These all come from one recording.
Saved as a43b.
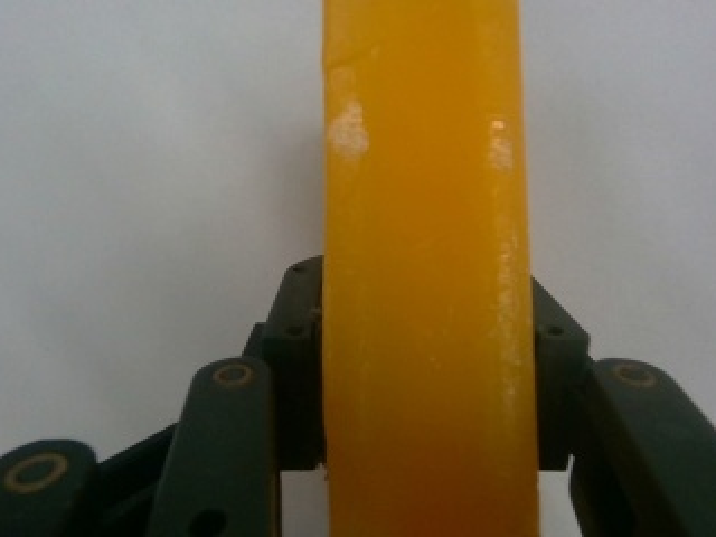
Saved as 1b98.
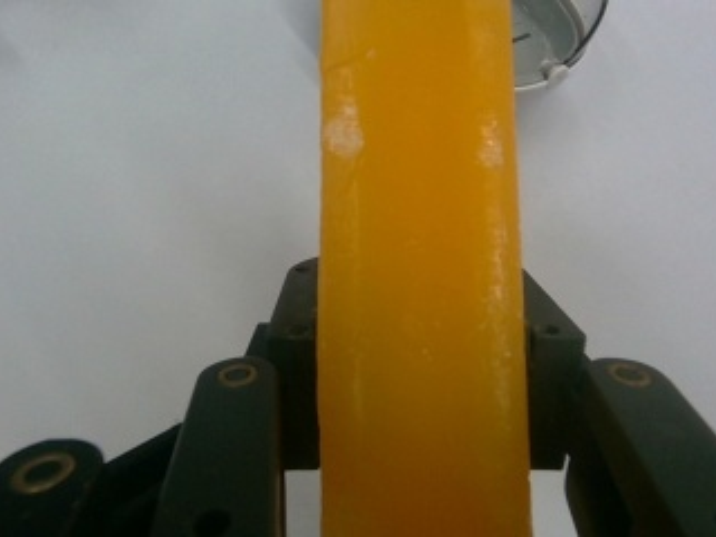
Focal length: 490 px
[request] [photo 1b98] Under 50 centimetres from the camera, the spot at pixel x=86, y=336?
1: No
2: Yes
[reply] 2
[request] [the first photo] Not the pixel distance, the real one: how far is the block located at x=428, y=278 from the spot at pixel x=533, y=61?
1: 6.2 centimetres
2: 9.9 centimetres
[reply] 2
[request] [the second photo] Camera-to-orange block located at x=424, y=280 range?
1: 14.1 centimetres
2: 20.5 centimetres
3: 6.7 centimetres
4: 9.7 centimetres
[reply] 3
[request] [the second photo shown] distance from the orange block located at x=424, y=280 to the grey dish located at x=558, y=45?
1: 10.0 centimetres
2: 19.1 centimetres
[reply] 2
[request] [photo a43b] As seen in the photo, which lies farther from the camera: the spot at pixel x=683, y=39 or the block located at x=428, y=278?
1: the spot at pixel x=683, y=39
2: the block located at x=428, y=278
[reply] 1
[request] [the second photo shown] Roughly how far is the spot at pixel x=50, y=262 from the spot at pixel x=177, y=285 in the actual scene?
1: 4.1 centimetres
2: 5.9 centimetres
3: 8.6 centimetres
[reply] 2
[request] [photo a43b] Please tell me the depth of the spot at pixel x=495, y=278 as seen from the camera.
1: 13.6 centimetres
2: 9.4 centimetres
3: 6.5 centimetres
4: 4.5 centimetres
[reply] 3
